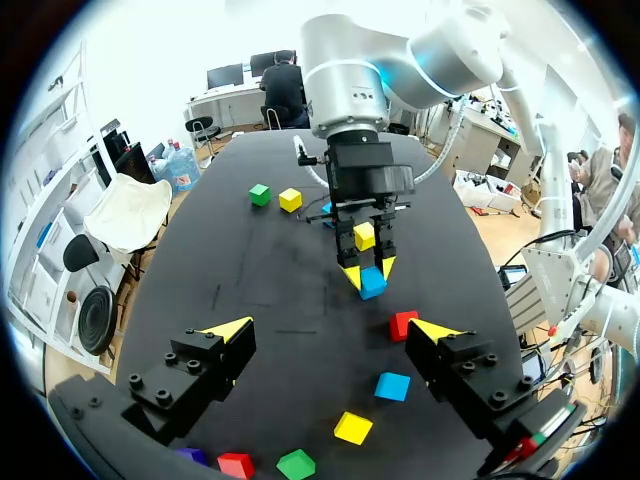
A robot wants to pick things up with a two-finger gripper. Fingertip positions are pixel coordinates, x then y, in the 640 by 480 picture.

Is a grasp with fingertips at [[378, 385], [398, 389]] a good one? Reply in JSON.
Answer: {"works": false, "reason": "too_narrow"}

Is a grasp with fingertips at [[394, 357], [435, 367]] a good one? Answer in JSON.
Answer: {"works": false, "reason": "misses"}

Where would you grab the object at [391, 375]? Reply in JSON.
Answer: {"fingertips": [[368, 382], [408, 391]]}

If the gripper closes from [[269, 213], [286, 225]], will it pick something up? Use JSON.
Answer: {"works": false, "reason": "misses"}

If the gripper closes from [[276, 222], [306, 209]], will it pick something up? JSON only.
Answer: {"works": false, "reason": "misses"}

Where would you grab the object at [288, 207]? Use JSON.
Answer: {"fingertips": [[276, 201], [305, 206]]}

